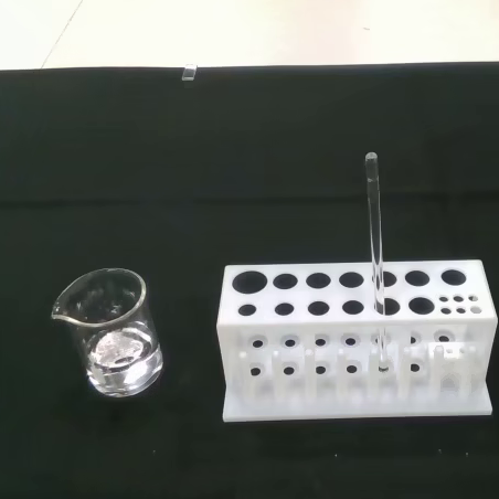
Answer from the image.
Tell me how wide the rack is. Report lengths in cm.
roughly 13.2 cm
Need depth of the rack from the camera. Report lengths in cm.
roughly 61.1 cm
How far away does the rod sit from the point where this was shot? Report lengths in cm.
roughly 48.4 cm
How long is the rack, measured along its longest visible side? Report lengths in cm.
roughly 22.7 cm
